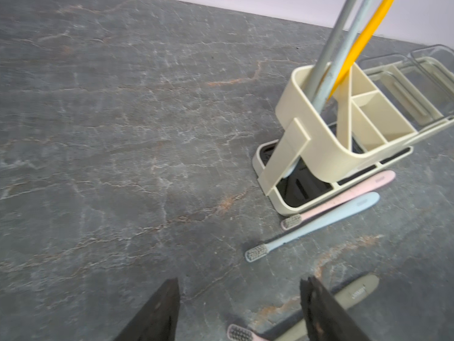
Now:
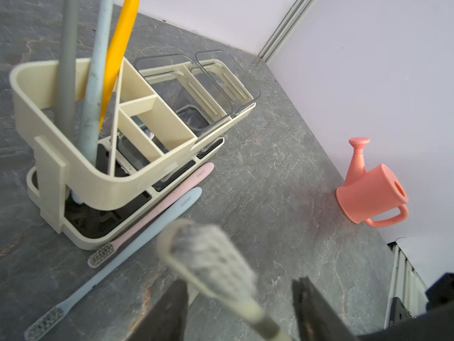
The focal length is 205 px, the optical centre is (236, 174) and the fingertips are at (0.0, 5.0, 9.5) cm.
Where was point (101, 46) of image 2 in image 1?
[345, 50]
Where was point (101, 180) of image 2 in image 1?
[341, 153]
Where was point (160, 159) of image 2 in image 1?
[384, 145]
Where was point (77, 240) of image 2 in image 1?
[278, 203]
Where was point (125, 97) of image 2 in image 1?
[354, 91]
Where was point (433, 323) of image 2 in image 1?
out of view
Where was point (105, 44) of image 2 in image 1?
[349, 48]
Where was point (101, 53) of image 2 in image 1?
[342, 56]
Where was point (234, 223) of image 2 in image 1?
[414, 245]
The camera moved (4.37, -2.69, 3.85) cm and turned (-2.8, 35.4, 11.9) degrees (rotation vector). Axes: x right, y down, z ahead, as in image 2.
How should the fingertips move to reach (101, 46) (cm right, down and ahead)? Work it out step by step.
Match in image 1: (345, 50)
Lens distortion: small
With the camera's turn undone = (345, 50) rotated by (2.8, -35.4, -11.9) degrees = (184, 40)
Disparity in x = 184 - 101 = 83 px
Pixels from centre = 184 - 236 = -52 px
Depth = (focal length * move right - pixels from centre * move ahead) / disparity = (205 * 4.37 - (-52) * 3.85) / 83 = (895.85 - (-200.2)) / 83 = 1096.05 / 83 = 13.2 cm
Right of the camera ≈ -8.7 cm
Down from the camera ≈ -7.7 cm
From the fingertips = (right, down, depth) - fingertips = (-8.7, -7.7, 13.2) - (0.0, 5.0, 9.5) = (-8.7, -12.7, 3.7) cm
If I closed now, would that point be between the fingertips? no
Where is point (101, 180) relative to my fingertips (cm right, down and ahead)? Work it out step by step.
Match in image 1: (341, 153)
Lens distortion: small
With the camera's turn undone = (341, 153) rotated by (2.8, -35.4, -11.9) degrees = (200, 138)
Disparity in x = 200 - 101 = 99 px
Pixels from centre = 200 - 236 = -36 px
Depth = (focal length * move right - pixels from centre * move ahead) / disparity = (205 * 4.37 - (-36) * 3.85) / 99 = (895.85 - (-138.6)) / 99 = 1034.45 / 99 = 10.4 cm
Right of the camera = (x - centre x) * depth / focal length = (101 - 236) * 10.4 / 205 = -6.8 cm
Down from the camera = (y - centre y) * depth / focal length = (180 - 174) * 10.4 / 205 = 0.3 cm
From the fingertips = (right, down, depth) - fingertips = (-6.8, 0.3, 10.4) - (0.0, 5.0, 9.5) = (-6.8, -4.7, 0.9) cm
If I closed now, would that point be between the fingertips? no
